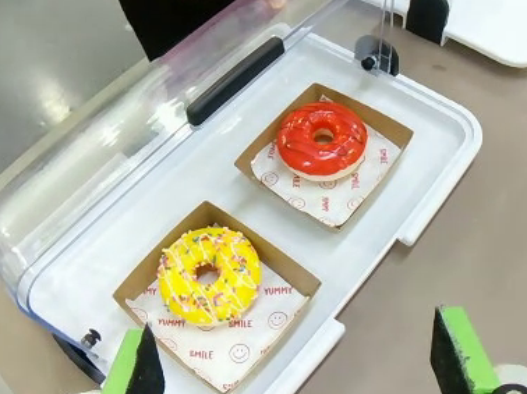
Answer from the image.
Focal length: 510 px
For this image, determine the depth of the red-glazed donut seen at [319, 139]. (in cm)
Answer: 52.6
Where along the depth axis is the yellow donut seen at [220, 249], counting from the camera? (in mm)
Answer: 445
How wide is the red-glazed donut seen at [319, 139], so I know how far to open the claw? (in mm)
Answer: 90
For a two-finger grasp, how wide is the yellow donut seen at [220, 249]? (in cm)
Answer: 9.1
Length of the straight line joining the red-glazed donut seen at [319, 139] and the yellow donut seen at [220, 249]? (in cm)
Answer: 16.2
